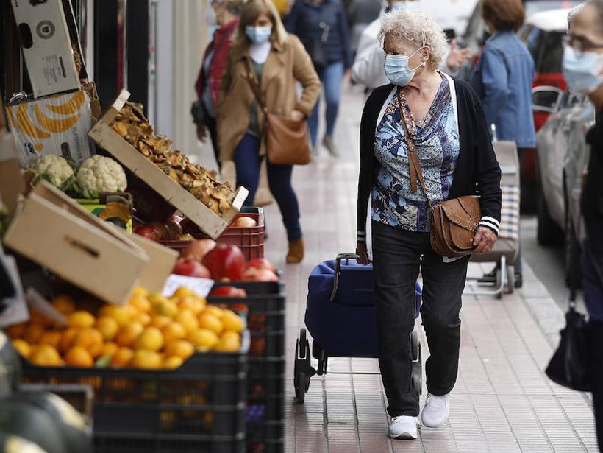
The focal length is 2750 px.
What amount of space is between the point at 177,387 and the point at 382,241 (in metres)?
4.59

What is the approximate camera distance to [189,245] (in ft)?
37.0

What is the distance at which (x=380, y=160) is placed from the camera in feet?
37.8

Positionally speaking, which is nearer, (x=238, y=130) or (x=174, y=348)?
(x=174, y=348)

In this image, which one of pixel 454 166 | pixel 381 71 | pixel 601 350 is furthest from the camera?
pixel 381 71

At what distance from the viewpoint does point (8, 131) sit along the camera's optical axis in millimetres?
9764

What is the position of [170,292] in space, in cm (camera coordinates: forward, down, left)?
(895, 22, 43)

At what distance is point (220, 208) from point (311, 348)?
262cm

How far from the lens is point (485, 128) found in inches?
453

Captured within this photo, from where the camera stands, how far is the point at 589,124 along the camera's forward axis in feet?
62.1

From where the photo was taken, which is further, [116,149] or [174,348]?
[116,149]

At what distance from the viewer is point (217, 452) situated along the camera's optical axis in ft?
23.1

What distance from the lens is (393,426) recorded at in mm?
12254

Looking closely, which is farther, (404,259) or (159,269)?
(404,259)

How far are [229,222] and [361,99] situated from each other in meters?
36.2

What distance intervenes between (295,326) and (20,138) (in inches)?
166

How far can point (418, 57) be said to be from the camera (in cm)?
1138

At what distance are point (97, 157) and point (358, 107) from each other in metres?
32.6

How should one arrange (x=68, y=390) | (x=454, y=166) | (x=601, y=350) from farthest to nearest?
(x=454, y=166) > (x=601, y=350) > (x=68, y=390)

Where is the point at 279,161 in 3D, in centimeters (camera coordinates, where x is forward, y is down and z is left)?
(1881, -44, 15)

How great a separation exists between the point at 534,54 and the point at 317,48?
6741 mm

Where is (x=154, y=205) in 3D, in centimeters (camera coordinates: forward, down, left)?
(1249, -9, 67)

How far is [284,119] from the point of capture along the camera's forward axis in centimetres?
1868
